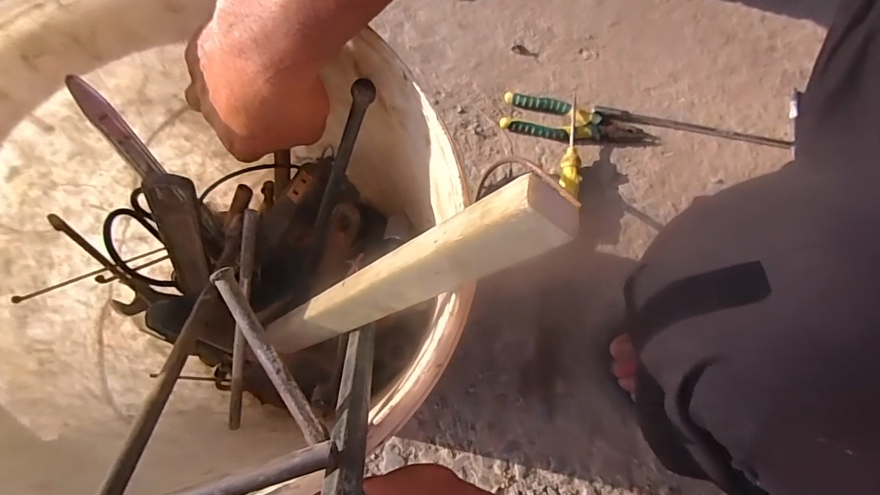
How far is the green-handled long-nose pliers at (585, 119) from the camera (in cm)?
62.1
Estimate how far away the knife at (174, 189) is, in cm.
35.1
